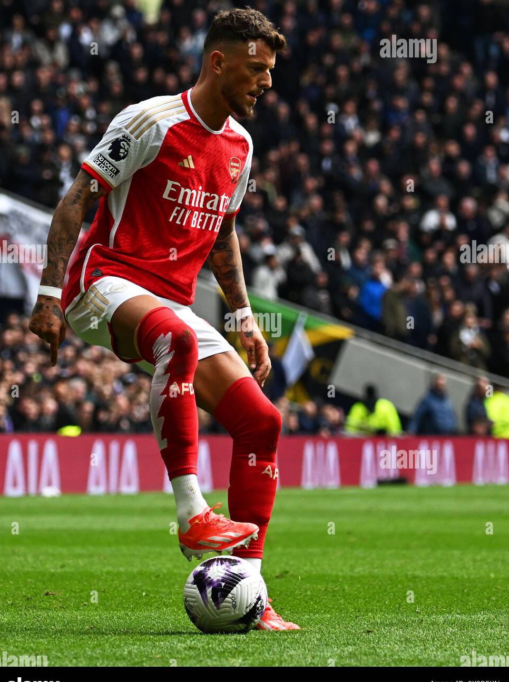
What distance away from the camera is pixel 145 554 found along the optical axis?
971 centimetres

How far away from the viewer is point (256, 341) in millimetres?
6156

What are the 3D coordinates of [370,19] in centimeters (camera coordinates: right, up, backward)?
(226, 626, -2500)

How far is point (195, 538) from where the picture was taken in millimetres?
5015

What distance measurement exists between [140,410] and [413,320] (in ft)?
18.2

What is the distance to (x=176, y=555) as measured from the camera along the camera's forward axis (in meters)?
9.62

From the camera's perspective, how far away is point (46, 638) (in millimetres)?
4958

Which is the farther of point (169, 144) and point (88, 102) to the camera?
point (88, 102)

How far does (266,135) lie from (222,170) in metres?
16.6

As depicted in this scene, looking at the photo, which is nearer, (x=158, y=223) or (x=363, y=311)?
(x=158, y=223)

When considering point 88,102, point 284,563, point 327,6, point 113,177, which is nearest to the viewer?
point 113,177

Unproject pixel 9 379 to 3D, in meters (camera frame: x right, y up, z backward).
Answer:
(-3.20, -0.50, -16.71)

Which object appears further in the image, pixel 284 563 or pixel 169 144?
pixel 284 563

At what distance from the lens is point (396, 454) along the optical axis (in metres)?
20.4

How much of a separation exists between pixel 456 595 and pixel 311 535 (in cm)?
482

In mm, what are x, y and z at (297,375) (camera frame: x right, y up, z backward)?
(689, -547, -20295)

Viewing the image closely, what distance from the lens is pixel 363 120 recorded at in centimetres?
2331

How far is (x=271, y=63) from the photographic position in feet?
18.3

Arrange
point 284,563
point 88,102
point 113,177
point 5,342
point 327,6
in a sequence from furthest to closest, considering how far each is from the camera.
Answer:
1. point 327,6
2. point 88,102
3. point 5,342
4. point 284,563
5. point 113,177

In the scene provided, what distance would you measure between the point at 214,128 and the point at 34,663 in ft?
8.54

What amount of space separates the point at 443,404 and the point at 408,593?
1412 cm

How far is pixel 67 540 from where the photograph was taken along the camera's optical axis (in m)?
10.9

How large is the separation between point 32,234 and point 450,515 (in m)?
8.16
